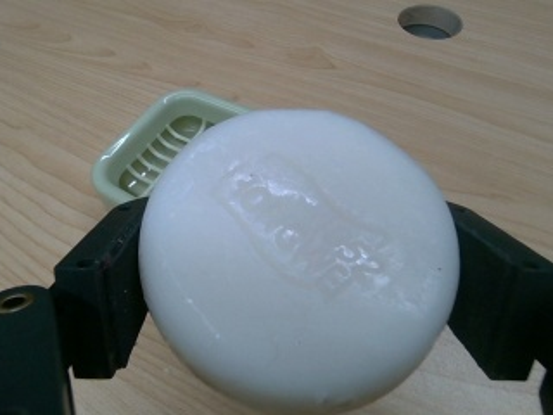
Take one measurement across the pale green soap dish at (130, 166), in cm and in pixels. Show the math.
Physical span ≈ 8.3 cm
Edges: (99, 192), (213, 96)
Span in the image = √((213 − 99)² + (192 − 96)²) = 149 px
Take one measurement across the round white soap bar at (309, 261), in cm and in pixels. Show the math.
Physical span ≈ 6.2 cm
Edges: (140, 261), (457, 261)
Span in the image = 457 − 140 = 317 px
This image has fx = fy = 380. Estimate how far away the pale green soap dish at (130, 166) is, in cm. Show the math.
Distance from the camera = focal length × physical span ÷ span in the image = 380 × 8.3 ÷ 149 = 21.2 cm
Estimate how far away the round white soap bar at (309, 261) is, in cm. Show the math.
Distance from the camera = focal length × physical span ÷ span in the image = 380 × 6.2 ÷ 317 = 7.4 cm
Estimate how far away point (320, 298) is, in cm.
6.7
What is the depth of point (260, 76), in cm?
27.6
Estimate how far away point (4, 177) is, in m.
0.236
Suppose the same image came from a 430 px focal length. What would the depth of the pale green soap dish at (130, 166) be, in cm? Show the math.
Distance from the camera = focal length × physical span ÷ span in the image = 430 × 8.3 ÷ 149 = 24.0 cm
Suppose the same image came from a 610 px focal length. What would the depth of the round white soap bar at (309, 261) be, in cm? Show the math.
Distance from the camera = focal length × physical span ÷ span in the image = 610 × 6.2 ÷ 317 = 11.9 cm
